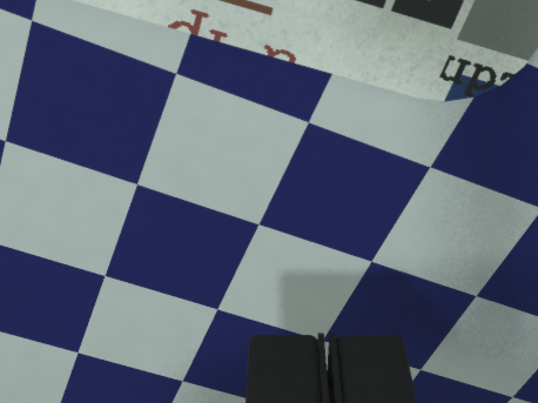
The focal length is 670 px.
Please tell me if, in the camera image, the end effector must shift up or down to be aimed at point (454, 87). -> up
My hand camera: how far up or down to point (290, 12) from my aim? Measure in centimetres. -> 6.6 up
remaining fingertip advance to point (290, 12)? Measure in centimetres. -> 2.6
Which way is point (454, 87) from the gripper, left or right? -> right
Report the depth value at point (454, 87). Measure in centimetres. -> 13.2
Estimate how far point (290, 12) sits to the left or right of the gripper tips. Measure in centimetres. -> 0.6 left
